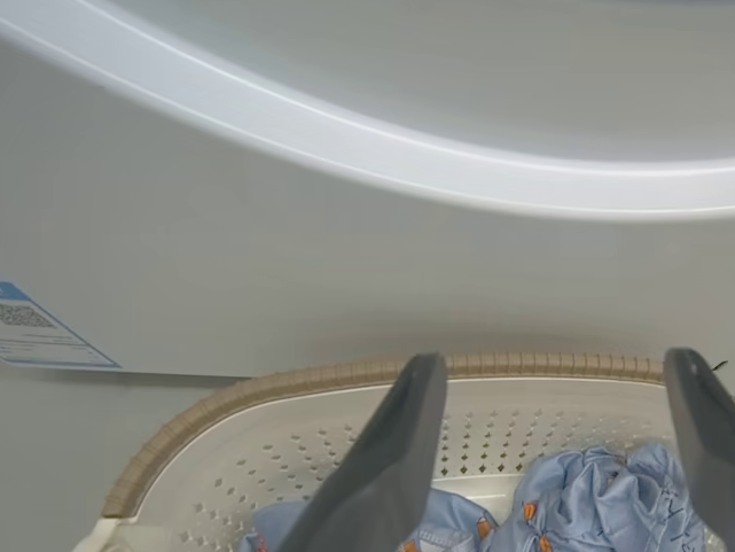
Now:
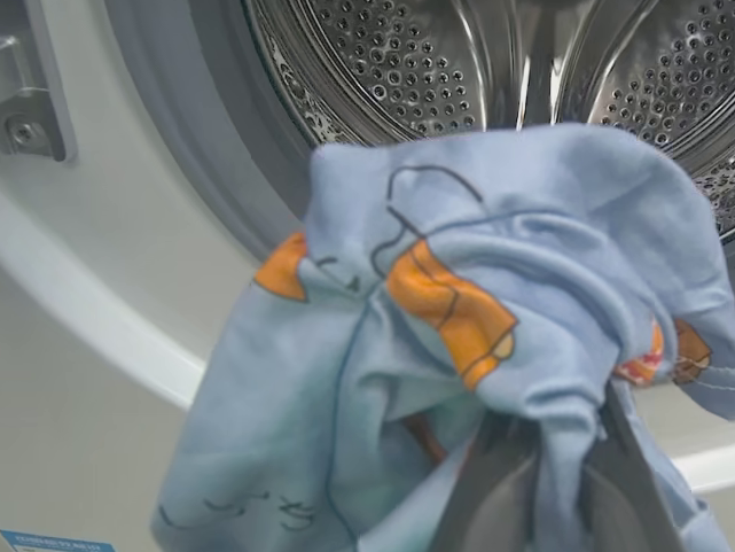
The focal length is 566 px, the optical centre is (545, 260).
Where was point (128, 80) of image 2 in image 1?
out of view
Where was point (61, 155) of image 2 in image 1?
out of view
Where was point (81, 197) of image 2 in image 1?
out of view
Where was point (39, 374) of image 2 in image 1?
out of view
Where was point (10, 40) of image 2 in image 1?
out of view
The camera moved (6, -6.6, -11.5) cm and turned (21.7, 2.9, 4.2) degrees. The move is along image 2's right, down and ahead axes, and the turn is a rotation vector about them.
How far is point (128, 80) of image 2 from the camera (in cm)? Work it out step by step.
In image 1: out of view, so can't triangulate
Depth ≈ 16.1 cm
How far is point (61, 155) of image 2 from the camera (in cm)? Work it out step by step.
In image 1: out of view, so can't triangulate
Depth ≈ 16.8 cm
